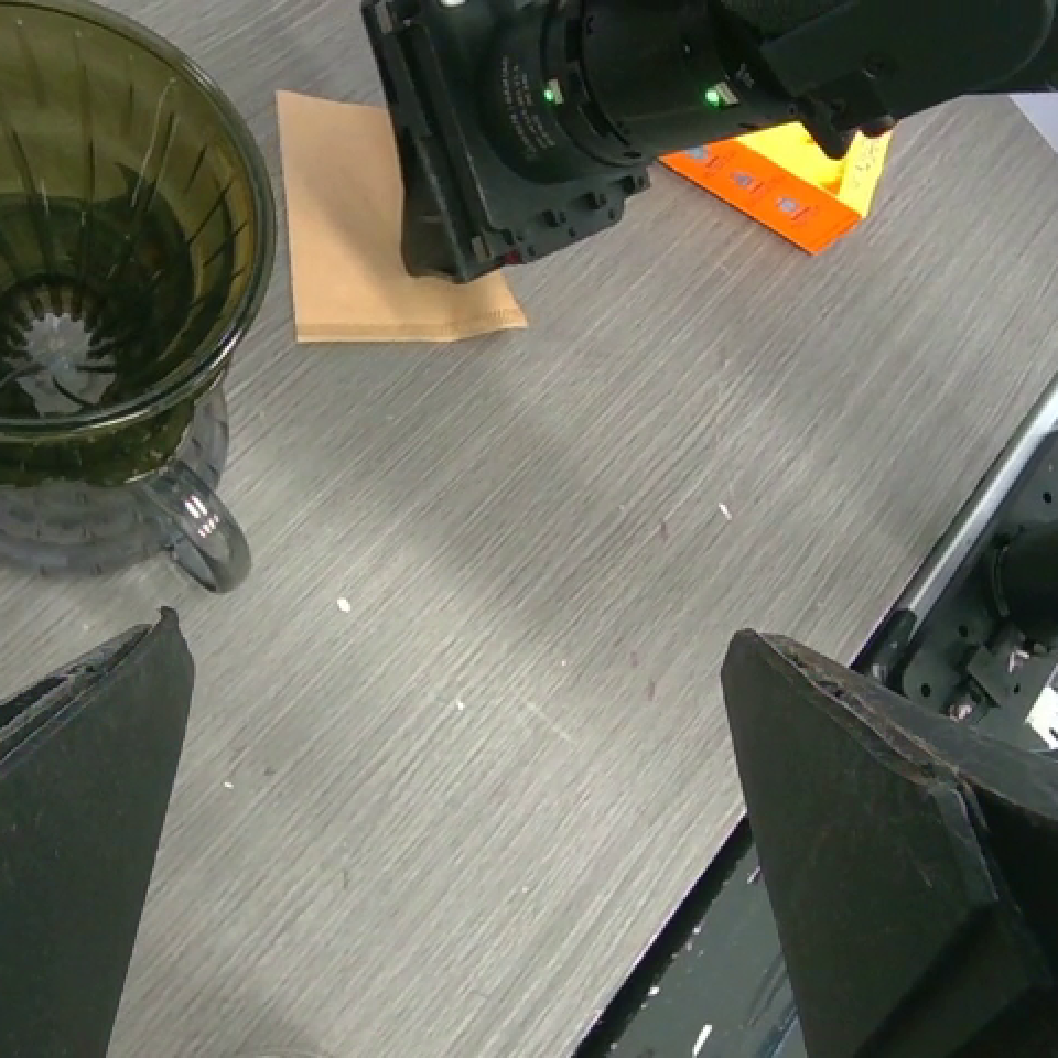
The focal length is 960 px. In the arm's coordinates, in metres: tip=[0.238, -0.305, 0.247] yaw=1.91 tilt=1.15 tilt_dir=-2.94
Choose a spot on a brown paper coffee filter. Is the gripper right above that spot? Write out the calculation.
Brown paper coffee filter: pixel (362, 303)
Going straight down, the gripper lands at: (280, 728)
Error right in the picture ~ 0.024 m
Error up in the picture ~ 0.178 m
Picture right, in the arm's axes = (cos(yaw), sin(yaw)) = (cos(1.91), sin(1.91)) = (-0.333, 0.943)
Picture up, in the arm's axes = (-sin(yaw), cos(yaw)) = (-0.943, -0.333)
Move = error right * picture right + error up * picture up = 0.024 * (-0.333, 0.943) + 0.178 * (-0.943, -0.333) = (-0.176, -0.037) m
Target = tip + move = (0.238, -0.305) + (-0.176, -0.037) = (0.062, -0.342) m
Distance to move = sqrt((-0.176)**2 + (-0.037)**2) = 0.180 m
Lined up (within 0.02 m)? 0.180 >= 0.02, so no
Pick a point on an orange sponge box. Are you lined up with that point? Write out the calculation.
Orange sponge box: pixel (772, 175)
Going straight down, the gripper lands at: (280, 728)
Error right in the picture ~ 0.214 m
Error up in the picture ~ 0.264 m
Picture right, in the arm's axes = (cos(yaw), sin(yaw)) = (cos(1.91), sin(1.91)) = (-0.333, 0.943)
Picture up, in the arm's axes = (-sin(yaw), cos(yaw)) = (-0.943, -0.333)
Move = error right * picture right + error up * picture up = 0.214 * (-0.333, 0.943) + 0.264 * (-0.943, -0.333) = (-0.320, 0.114) m
Target = tip + move = (0.238, -0.305) + (-0.320, 0.114) = (-0.082, -0.191) m
Distance to move = sqrt((-0.320)**2 + 0.114**2) = 0.340 m
Lined up (within 0.02 m)? 0.340 >= 0.02, so no
